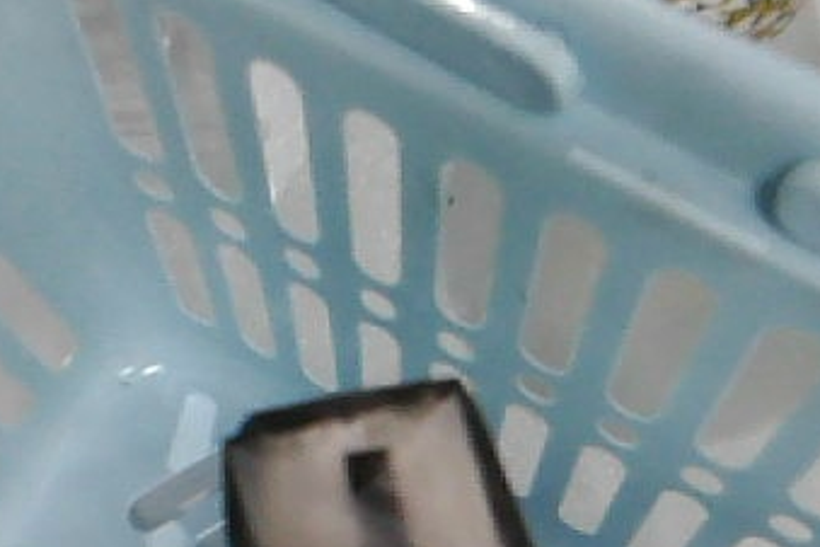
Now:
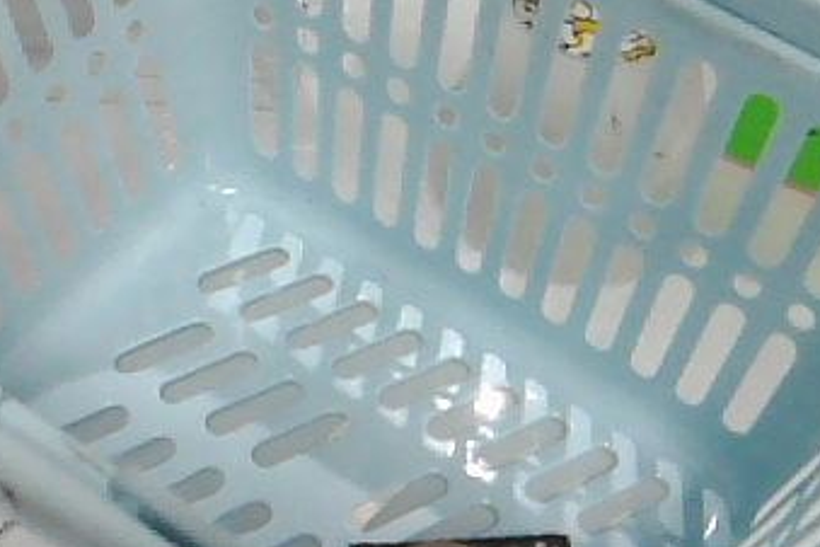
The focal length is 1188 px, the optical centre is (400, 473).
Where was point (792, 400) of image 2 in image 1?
out of view
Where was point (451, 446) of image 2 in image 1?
out of view
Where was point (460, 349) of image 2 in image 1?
out of view
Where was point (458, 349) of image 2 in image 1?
out of view
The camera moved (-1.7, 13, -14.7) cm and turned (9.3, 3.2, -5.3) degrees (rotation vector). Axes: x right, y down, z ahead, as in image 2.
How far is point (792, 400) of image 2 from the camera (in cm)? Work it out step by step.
In image 1: out of view, so can't triangulate
Depth ≈ 38.5 cm
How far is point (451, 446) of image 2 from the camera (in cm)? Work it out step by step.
In image 1: out of view, so can't triangulate
Depth ≈ 44.5 cm
